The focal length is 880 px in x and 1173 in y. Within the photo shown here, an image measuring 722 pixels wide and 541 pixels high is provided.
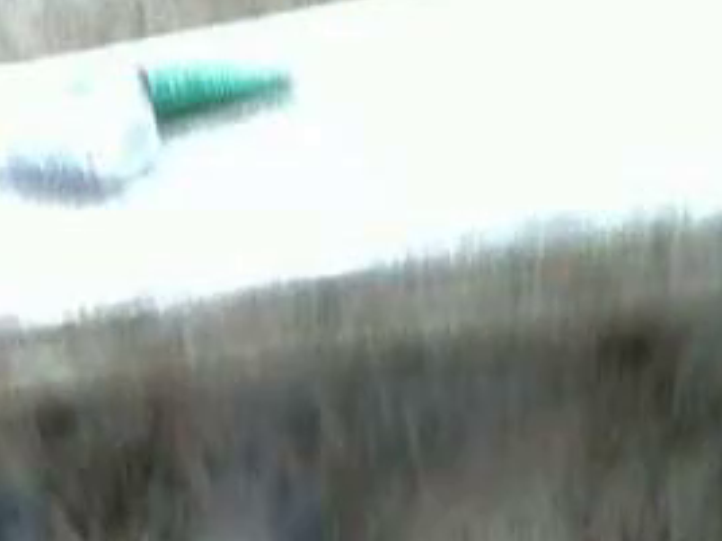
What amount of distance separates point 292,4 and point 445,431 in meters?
0.385

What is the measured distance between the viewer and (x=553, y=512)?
13.81 inches

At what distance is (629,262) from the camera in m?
0.314

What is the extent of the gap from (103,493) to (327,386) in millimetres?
90

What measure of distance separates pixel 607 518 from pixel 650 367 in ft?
0.166

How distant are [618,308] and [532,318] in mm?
28

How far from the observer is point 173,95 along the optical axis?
459mm

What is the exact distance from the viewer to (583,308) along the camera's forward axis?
31.5 centimetres

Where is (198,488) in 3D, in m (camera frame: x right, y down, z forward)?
(-0.063, 0.063, 0.329)

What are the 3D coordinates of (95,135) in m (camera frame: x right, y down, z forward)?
(-0.127, -0.048, 0.408)

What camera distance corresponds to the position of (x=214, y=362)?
1.011 ft

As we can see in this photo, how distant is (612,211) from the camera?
1.030 ft

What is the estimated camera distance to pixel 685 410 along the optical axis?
13.31 inches

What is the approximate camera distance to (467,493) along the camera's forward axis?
0.347 metres

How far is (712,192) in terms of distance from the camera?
31.5cm

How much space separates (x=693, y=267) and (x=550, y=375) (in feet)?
0.171

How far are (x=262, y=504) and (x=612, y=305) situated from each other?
0.137 metres

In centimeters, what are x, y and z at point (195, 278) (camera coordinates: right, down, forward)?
(-5.9, 0.2, 30.5)
